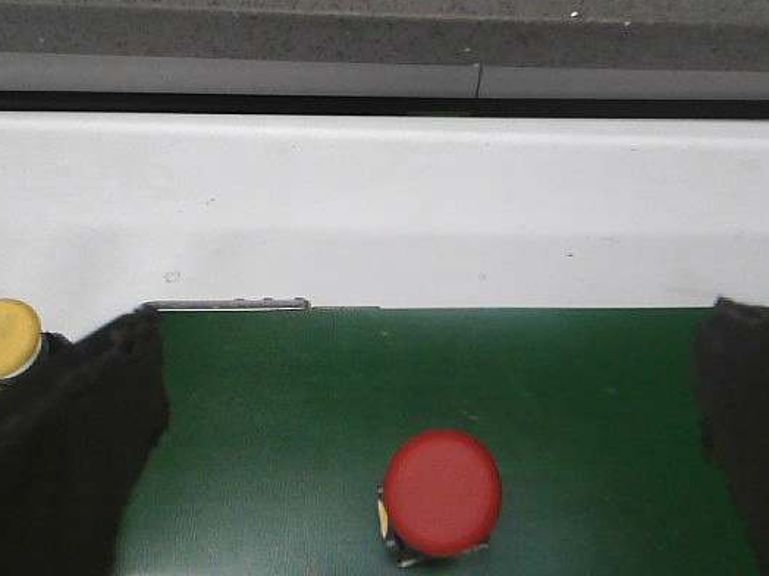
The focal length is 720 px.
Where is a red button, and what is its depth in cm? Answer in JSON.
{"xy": [442, 477], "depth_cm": 24.1}
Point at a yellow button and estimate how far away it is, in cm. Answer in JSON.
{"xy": [2, 327], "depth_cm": 32.1}
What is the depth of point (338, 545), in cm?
28.5
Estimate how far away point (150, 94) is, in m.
0.48
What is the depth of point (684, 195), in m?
0.45
